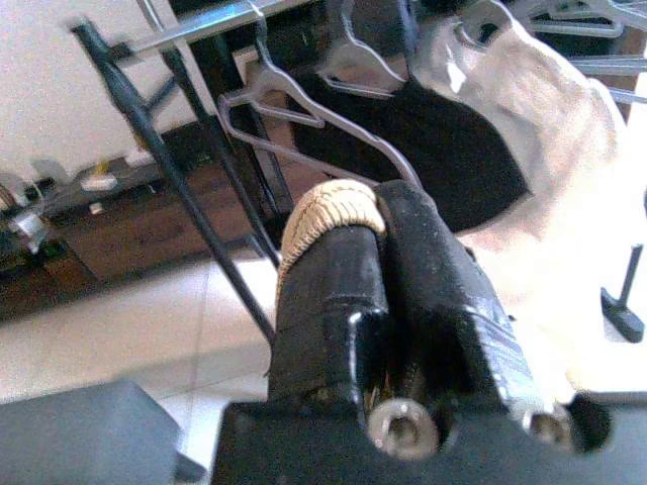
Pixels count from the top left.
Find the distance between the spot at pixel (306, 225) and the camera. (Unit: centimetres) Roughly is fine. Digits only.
7
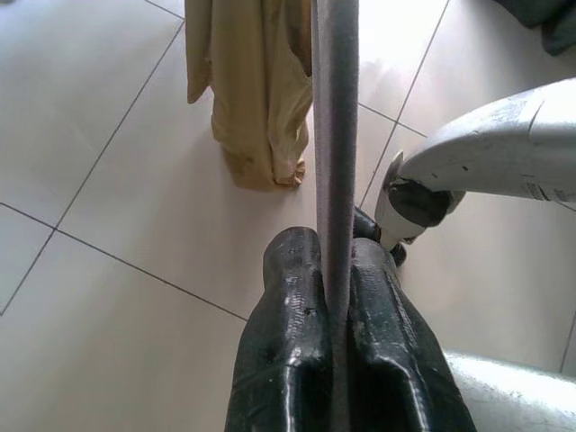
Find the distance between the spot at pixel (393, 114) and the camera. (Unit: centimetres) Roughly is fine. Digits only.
88
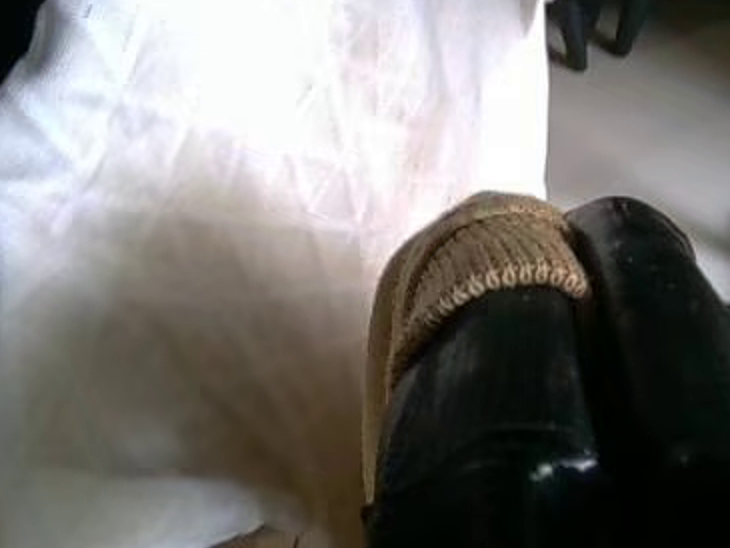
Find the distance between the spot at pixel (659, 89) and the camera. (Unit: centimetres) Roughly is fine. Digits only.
92
